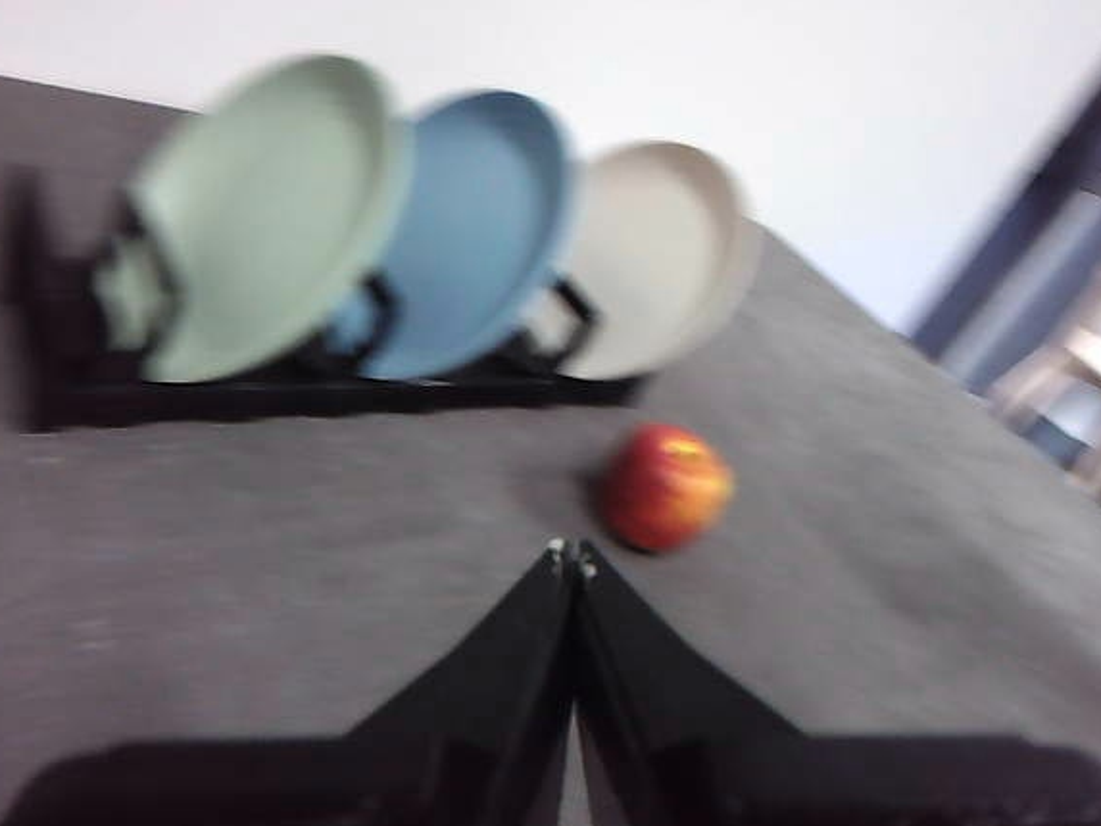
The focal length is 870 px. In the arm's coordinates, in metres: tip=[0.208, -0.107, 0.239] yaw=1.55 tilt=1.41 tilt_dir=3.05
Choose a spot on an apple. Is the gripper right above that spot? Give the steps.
Apple: at (667, 486)
Where the gripper would land: below the image
Offset right in the image ≈ 0.137 m
Offset up in the image ≈ 0.310 m
Image right, in the arm's axes = (cos(yaw), sin(yaw)) = (cos(1.55), sin(1.55)) = (0.021, 1.000)
Image up, in the arm's axes = (-sin(yaw), cos(yaw)) = (-1.000, 0.021)
Move = offset right × image right + offset up × image up = 0.137 × (0.021, 1.000) + 0.310 × (-1.000, 0.021) = (-0.307, 0.144) m
Target = tip + move = (0.208, -0.107) + (-0.307, 0.144) = (-0.099, 0.037) m
Length of the move = √((-0.307)² + 0.144²) = 0.339 m
Lined up (within 0.02 m)? 0.339 ≥ 0.02, so no
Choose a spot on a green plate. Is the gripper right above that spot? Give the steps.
Green plate: at (269, 210)
Where the gripper would land: below the image
Offset right in the image ≈ -0.129 m
Offset up in the image ≈ 0.384 m
Image right, in the arm's axes = (cos(yaw), sin(yaw)) = (cos(1.55), sin(1.55)) = (0.021, 1.000)
Image up, in the arm's axes = (-sin(yaw), cos(yaw)) = (-1.000, 0.021)
Move = offset right × image right + offset up × image up = -0.129 × (0.021, 1.000) + 0.384 × (-1.000, 0.021) = (-0.387, -0.121) m
Target = tip + move = (0.208, -0.107) + (-0.387, -0.121) = (-0.179, -0.228) m
Length of the move = √((-0.387)² + (-0.121)²) = 0.405 m
Lined up (within 0.02 m)? 0.405 ≥ 0.02, so no
